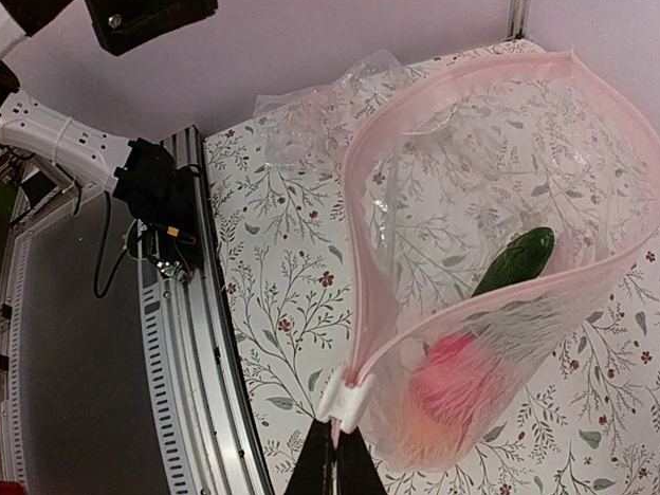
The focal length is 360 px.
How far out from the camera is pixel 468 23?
2.016 feet

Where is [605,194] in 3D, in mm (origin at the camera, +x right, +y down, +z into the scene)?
(406, -78, 421)

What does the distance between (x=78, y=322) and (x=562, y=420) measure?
70.3 cm

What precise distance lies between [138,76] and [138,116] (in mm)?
85

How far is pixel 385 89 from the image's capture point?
1.924 feet

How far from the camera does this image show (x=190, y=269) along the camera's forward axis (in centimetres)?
48.5

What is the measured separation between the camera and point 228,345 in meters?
0.43

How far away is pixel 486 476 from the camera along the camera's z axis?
0.998ft

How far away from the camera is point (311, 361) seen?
15.85 inches

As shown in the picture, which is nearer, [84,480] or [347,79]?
[84,480]

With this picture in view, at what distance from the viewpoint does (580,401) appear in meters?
0.31

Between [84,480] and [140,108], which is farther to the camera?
[140,108]

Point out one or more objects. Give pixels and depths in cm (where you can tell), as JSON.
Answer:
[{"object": "metal rail", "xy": [191, 344], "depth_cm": 43.9}, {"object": "dark green cucumber", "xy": [515, 261]}, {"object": "white slider", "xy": [344, 398]}]

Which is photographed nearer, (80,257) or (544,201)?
(544,201)

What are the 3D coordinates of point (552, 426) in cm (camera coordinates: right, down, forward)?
(24.4, 19.7, 31.0)

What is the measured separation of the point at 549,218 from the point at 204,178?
1.755ft

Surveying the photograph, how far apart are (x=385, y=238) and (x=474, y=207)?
0.439 ft

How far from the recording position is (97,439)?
39.6 centimetres
